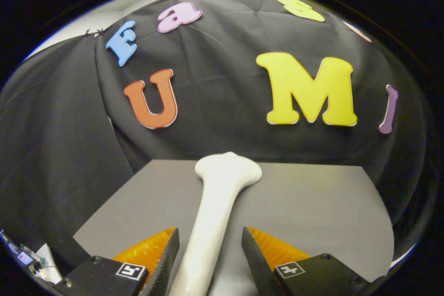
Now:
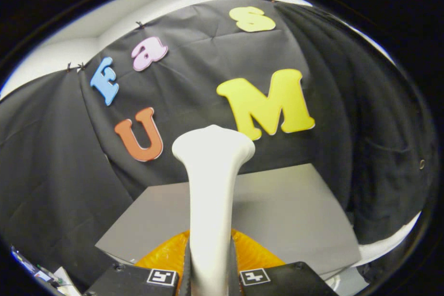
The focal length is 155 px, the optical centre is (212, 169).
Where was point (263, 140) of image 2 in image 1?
[299, 126]
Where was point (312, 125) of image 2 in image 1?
[354, 123]
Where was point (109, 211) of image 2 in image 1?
[104, 184]
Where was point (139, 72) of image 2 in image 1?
[163, 33]
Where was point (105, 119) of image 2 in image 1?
[115, 80]
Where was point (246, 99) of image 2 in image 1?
[290, 76]
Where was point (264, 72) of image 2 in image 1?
[314, 54]
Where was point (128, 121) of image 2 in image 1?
[141, 83]
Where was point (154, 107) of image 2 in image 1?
[174, 69]
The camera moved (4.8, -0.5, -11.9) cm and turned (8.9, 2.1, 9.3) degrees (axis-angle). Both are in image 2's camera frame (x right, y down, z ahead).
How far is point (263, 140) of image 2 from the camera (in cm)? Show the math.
Match in image 1: (299, 126)
Lens distortion: too large to triangulate
Estimated depth ≈ 62.3 cm
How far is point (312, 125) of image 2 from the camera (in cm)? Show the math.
Match in image 1: (354, 123)
Lens distortion: too large to triangulate
Estimated depth ≈ 53.7 cm
